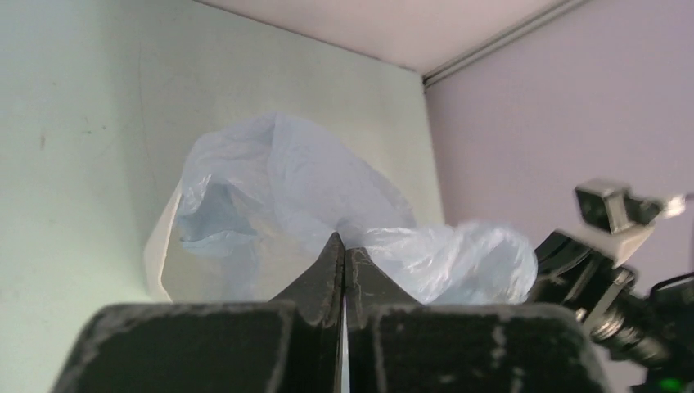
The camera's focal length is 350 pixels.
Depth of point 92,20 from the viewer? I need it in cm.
I'd estimate 49.3 cm.
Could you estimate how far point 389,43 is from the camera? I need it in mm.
I'd estimate 805 mm.
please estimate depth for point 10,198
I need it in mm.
The depth is 407 mm.
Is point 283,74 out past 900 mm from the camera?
No.
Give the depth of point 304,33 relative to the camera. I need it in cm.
That's 72.6 cm.
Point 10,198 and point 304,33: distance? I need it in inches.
Looks like 21.9 in.
